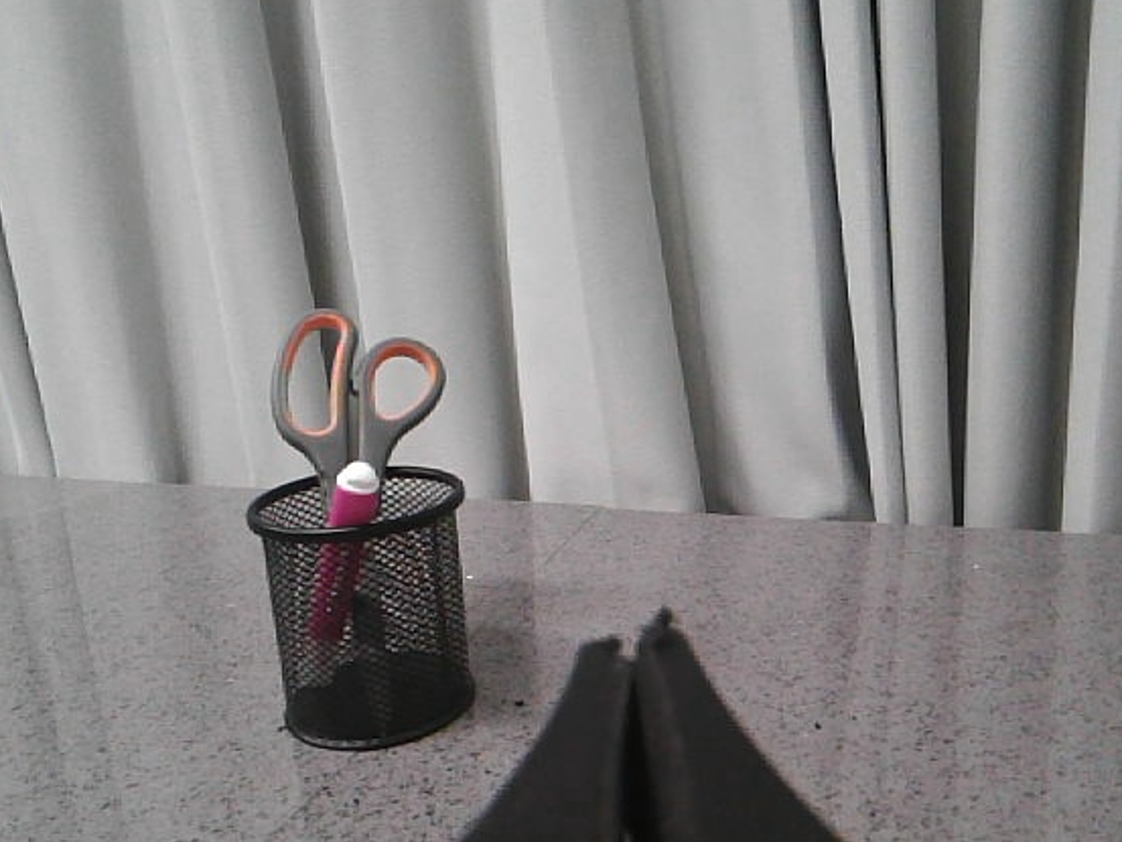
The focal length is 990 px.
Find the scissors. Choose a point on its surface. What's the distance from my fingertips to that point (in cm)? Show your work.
Where the fingertips would meet: at (642, 709), depth ≈ 11.7 cm
Scissors: at (370, 435), depth ≈ 45.7 cm
Ahead = object depth − fingertip depth = 45.7 − 11.7 = 34.0 cm
Right of the fingertips ≈ -12.3 cm
Down from the fingertips ≈ -3.4 cm
Distance = √(ahead² + right² + down²) = √(34.0² + (-12.3)² + (-3.4)²) = 36.3 cm
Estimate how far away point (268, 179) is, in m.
0.719
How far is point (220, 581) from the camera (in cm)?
59.8
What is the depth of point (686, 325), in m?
0.695
